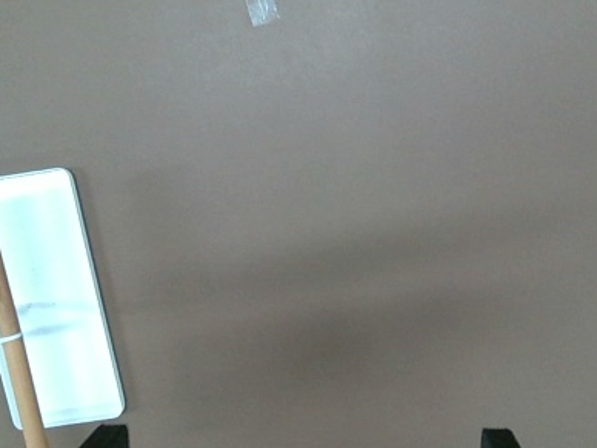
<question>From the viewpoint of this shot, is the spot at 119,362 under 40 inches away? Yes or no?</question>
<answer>Yes.</answer>
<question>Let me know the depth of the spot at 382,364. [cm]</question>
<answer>Approximately 55.2 centimetres.</answer>
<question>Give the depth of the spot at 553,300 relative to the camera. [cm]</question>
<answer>Approximately 53.1 centimetres.</answer>
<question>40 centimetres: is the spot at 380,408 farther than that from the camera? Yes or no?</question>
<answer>Yes.</answer>
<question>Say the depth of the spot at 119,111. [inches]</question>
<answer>Approximately 20.8 inches.</answer>
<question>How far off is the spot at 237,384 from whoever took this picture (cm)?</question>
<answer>Approximately 56.5 centimetres.</answer>
